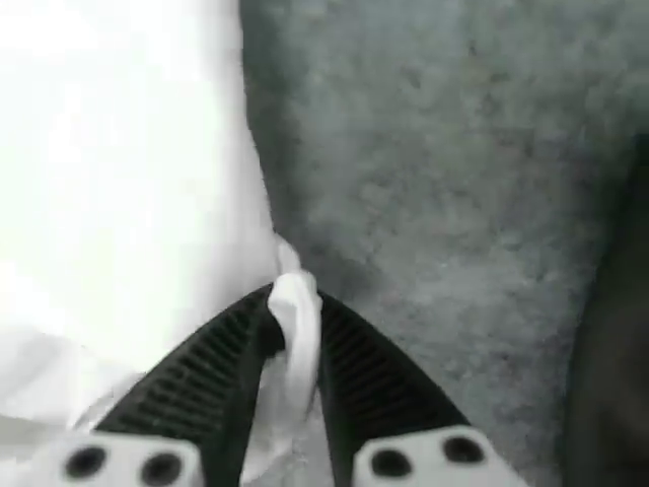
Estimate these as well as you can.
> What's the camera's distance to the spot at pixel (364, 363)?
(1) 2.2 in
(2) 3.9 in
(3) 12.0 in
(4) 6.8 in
2
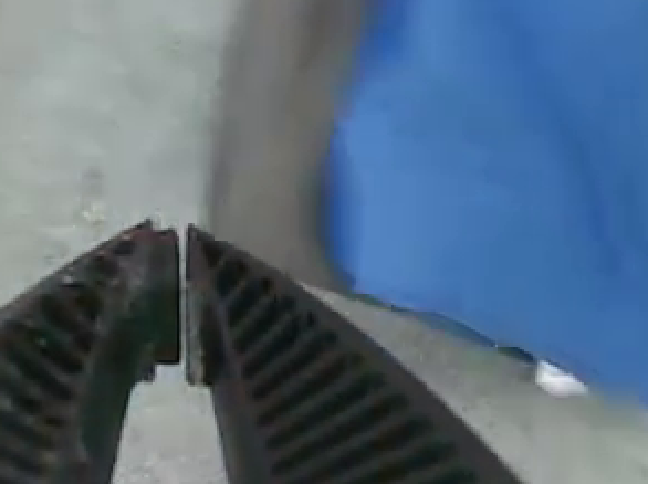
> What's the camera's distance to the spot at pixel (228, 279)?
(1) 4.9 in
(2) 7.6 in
1
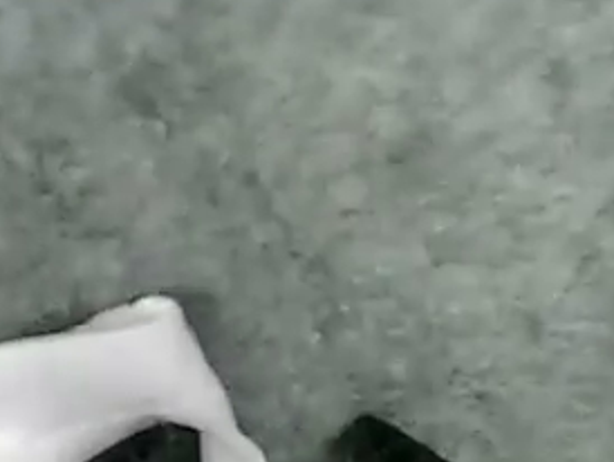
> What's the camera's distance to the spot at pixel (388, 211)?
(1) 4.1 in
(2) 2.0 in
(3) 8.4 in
1
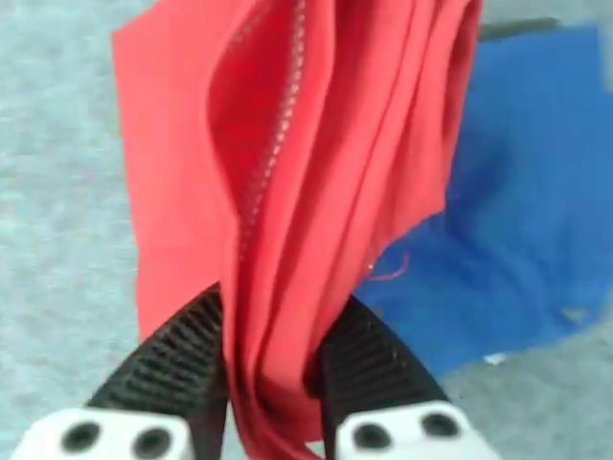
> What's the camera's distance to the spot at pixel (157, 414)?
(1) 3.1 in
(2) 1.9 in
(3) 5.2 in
1
